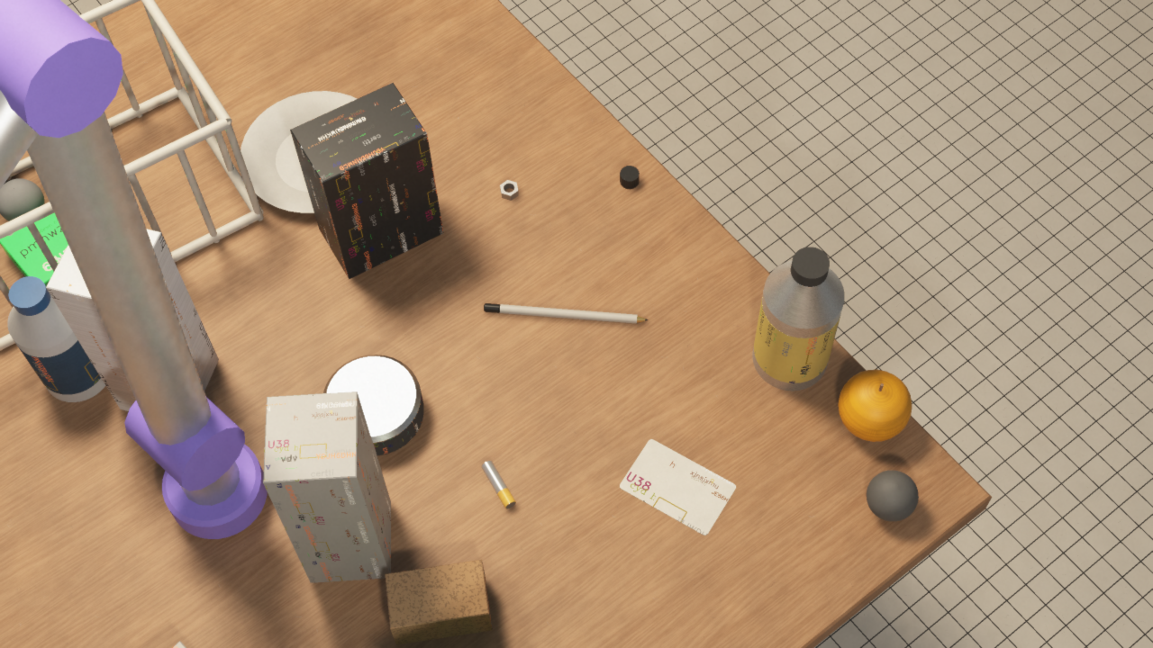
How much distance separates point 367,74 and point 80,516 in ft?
1.698

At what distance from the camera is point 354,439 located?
1125 mm

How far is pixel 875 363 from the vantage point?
2154 mm

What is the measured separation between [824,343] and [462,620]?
1.239 feet

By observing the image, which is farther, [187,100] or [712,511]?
[187,100]

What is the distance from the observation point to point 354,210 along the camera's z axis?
1.352m

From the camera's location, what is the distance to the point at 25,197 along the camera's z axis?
1.439 m

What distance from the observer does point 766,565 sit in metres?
1.292

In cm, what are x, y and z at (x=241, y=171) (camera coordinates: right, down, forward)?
(-30.0, -13.7, 139.8)

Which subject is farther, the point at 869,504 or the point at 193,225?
the point at 193,225

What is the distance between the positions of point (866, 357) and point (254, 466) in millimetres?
1088

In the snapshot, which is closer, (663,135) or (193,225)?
(193,225)

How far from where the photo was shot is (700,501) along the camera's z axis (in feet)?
4.330

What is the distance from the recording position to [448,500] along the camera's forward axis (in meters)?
1.325

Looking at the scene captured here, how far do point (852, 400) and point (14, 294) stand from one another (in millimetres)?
697

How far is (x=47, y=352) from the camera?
1297mm

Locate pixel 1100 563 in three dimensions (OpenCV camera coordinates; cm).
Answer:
(67.5, 30.9, 200.6)
